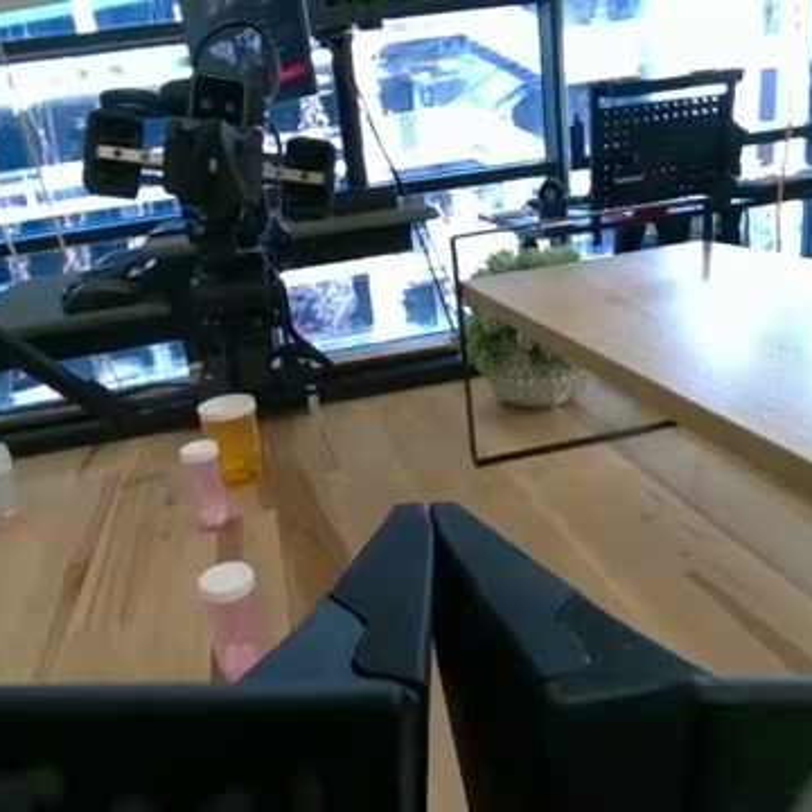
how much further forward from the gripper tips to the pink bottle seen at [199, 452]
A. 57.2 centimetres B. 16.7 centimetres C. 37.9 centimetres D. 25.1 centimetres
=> C
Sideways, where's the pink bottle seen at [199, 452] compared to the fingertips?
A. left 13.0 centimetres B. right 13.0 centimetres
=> A
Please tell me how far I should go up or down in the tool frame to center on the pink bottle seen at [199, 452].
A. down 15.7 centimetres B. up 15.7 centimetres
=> A
